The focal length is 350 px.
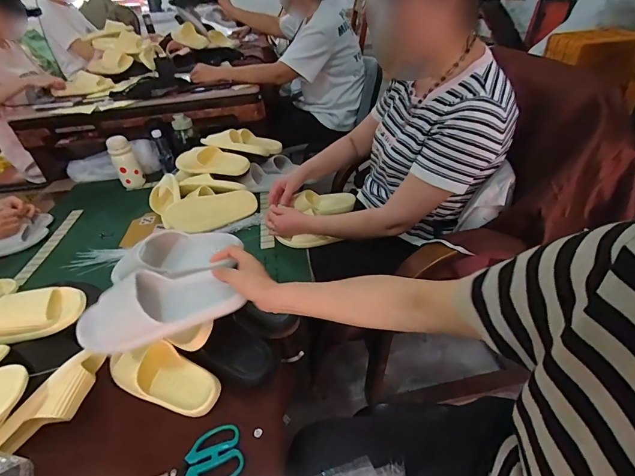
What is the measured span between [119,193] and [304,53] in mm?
947

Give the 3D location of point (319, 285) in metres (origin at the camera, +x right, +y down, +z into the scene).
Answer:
(0.003, 0.069, 0.507)

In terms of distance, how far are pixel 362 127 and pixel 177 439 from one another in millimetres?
902

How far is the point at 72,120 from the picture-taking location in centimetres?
141.8

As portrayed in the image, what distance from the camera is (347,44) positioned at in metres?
1.568

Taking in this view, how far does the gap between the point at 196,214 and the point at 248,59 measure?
4.295ft

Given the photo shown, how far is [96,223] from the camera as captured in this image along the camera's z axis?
1215 millimetres

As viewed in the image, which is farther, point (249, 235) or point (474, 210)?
point (249, 235)

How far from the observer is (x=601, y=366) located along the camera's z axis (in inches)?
8.85

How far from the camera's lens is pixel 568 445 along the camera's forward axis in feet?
0.821

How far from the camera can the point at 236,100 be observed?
143.9 centimetres

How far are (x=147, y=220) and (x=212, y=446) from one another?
83.8cm

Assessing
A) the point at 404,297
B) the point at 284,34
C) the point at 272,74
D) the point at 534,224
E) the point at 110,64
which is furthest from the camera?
the point at 284,34

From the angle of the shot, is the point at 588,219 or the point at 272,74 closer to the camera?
the point at 588,219

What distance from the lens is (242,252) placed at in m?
0.590

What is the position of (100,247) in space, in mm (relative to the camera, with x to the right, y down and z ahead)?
(-658, 28, 1069)

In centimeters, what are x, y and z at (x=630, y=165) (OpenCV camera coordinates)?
(59.7, -13.9, 67.2)

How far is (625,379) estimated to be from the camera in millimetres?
214

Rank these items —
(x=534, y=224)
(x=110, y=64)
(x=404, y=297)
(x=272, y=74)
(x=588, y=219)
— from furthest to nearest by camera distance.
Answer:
(x=110, y=64), (x=272, y=74), (x=588, y=219), (x=534, y=224), (x=404, y=297)

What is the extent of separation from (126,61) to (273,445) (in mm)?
2007

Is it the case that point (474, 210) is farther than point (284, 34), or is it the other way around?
point (284, 34)

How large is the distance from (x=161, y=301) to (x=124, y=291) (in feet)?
0.194

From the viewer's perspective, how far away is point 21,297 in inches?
28.01
